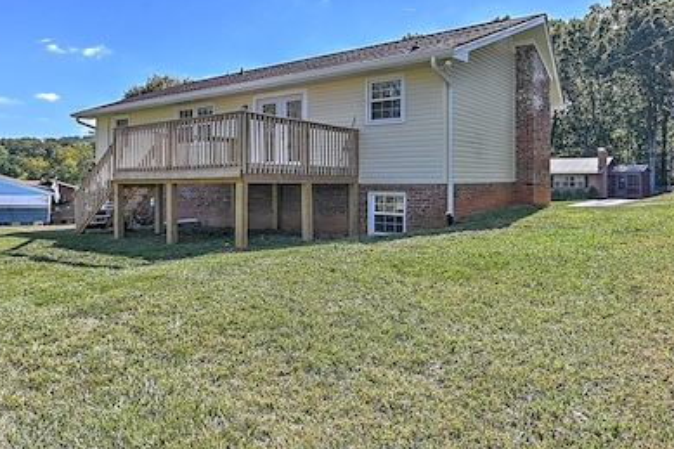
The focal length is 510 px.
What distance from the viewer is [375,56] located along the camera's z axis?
1277 centimetres

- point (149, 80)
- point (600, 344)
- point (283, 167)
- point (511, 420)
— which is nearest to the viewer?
point (511, 420)

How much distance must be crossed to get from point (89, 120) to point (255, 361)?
1856cm

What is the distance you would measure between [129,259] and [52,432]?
243 inches

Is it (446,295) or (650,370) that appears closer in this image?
(650,370)

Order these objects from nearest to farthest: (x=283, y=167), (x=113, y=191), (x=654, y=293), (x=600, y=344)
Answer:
(x=600, y=344)
(x=654, y=293)
(x=283, y=167)
(x=113, y=191)

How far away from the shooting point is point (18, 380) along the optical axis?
4090mm

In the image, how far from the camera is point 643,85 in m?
39.1

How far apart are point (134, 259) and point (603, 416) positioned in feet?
26.0

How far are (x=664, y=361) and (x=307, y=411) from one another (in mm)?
2606

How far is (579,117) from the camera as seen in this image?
147 feet

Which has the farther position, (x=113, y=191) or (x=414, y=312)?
(x=113, y=191)

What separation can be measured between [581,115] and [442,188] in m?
39.2

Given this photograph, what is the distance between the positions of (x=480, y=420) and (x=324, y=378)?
1185 mm

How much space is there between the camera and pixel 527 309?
5136 millimetres

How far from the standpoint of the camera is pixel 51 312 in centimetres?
557

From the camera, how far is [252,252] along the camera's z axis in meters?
9.04

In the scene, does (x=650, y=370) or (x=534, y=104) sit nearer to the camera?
(x=650, y=370)

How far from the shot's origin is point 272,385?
12.8ft

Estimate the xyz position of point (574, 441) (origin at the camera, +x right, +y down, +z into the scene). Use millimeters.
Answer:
(1366, 1235, 3080)

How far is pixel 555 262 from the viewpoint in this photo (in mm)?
6604

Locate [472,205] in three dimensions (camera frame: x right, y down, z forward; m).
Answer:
(3.23, -0.49, 12.30)

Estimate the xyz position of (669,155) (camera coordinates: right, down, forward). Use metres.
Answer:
(32.16, -6.83, 49.42)
